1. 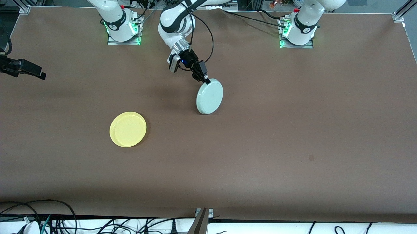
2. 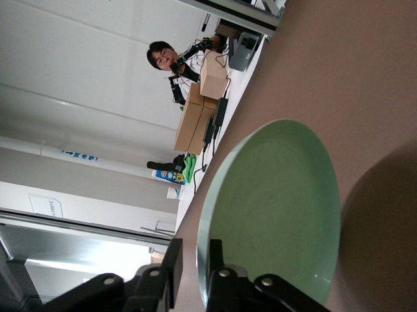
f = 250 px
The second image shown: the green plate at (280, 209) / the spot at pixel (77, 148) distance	348 centimeters
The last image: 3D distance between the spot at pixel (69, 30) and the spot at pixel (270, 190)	295 centimeters
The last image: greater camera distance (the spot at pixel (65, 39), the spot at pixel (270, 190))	The spot at pixel (65, 39)
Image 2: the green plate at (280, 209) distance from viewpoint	21 centimeters
